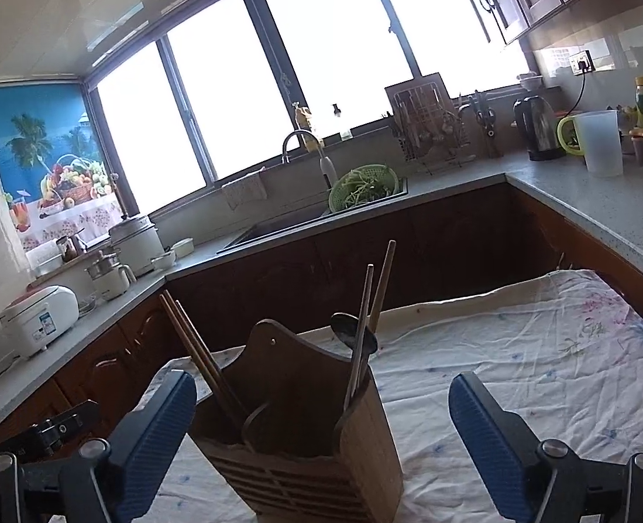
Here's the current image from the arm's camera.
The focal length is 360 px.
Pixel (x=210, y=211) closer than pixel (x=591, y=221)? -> no
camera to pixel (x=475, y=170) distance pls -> 1.22 m
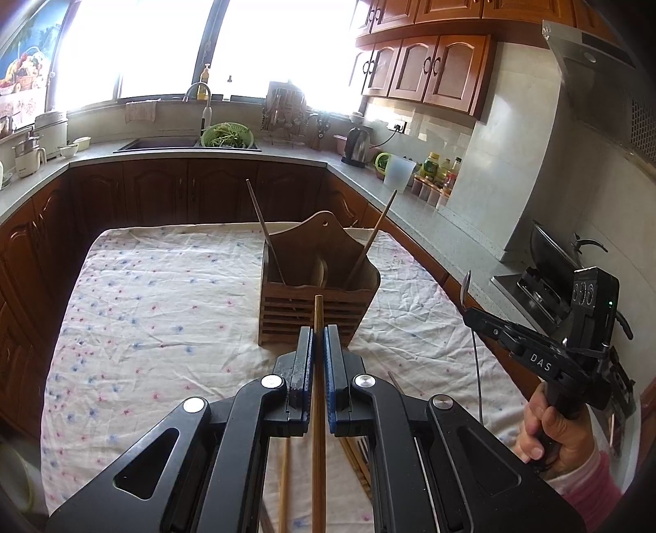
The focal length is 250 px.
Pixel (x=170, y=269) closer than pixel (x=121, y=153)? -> yes
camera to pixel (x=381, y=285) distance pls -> 0.54 m
